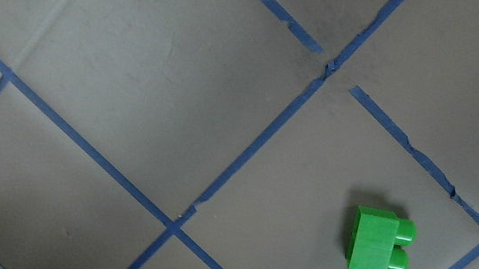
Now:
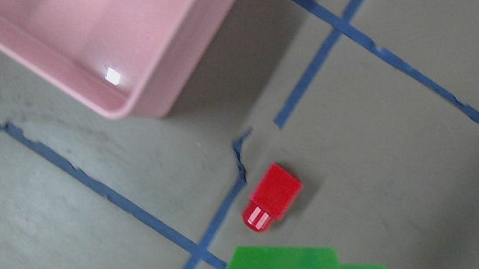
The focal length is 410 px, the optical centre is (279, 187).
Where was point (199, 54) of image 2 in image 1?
out of view
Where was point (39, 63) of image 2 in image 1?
out of view
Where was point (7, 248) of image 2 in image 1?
out of view
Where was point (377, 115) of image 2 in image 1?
out of view
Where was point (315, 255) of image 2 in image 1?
moved
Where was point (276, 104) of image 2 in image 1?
out of view
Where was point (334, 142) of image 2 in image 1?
out of view
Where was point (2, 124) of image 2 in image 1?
out of view
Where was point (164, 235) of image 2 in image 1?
out of view
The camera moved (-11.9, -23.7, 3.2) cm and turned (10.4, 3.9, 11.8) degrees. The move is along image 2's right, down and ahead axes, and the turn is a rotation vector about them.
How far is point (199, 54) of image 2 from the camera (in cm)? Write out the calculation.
Same point in image 1: out of view, so can't triangulate
Depth ≈ 35.4 cm
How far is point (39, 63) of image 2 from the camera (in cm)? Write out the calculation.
Same point in image 1: out of view, so can't triangulate
Depth ≈ 28.7 cm
